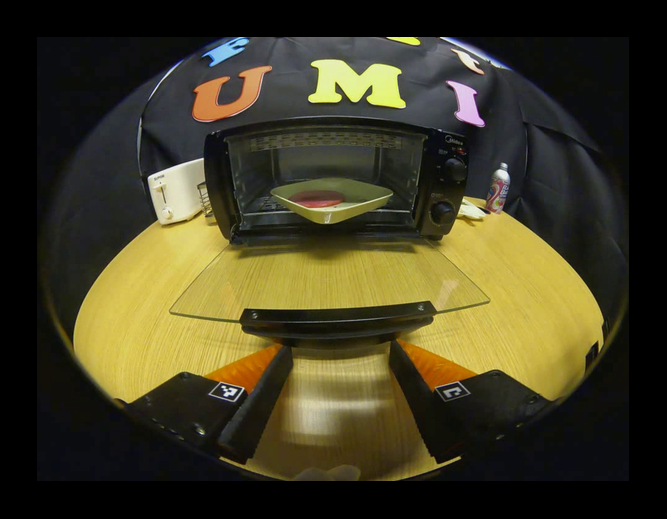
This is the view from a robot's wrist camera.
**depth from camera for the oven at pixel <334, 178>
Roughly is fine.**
30 cm

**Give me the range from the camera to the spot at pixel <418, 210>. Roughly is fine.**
23 cm

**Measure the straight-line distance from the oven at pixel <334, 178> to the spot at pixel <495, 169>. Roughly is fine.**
78 cm

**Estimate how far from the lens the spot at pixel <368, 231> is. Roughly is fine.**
24 cm

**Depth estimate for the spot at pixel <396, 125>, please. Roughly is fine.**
16 cm

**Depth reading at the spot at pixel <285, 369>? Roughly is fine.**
12 cm

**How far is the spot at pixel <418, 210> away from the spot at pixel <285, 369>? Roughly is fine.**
24 cm

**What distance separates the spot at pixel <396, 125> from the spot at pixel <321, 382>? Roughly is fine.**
28 cm

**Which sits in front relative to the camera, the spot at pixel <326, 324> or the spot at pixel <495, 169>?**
the spot at pixel <326, 324>

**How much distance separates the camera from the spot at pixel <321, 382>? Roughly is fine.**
12 cm

